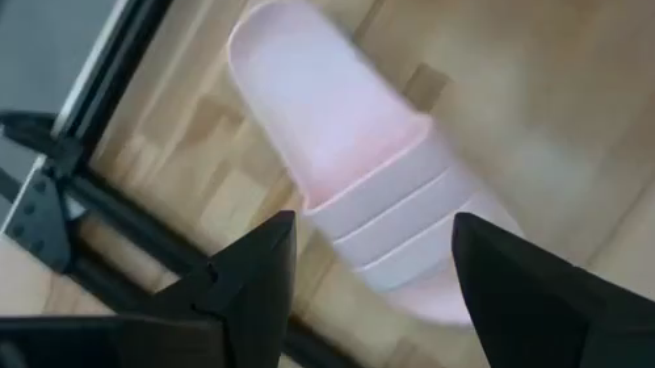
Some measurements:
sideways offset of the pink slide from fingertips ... 1.8 centimetres to the right.
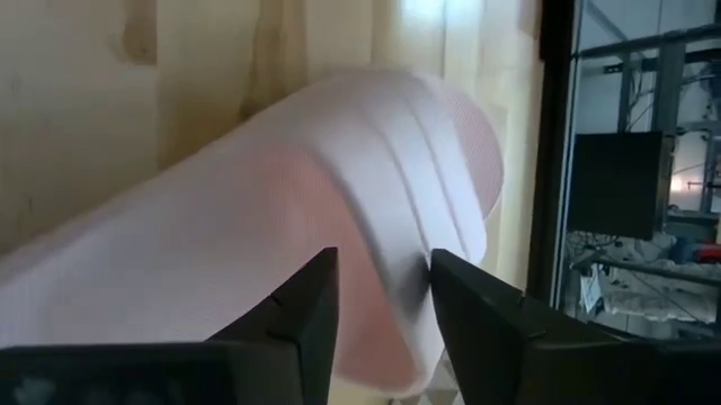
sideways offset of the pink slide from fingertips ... 1.0 centimetres to the left.
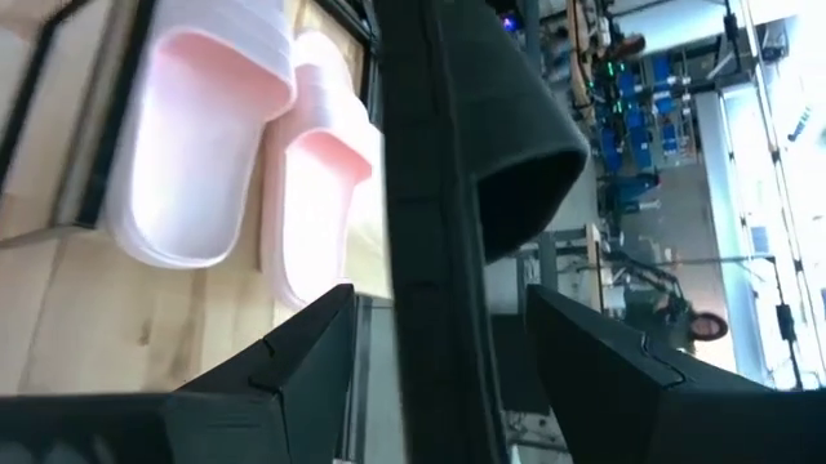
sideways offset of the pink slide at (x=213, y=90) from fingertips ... 14.4 centimetres to the left.
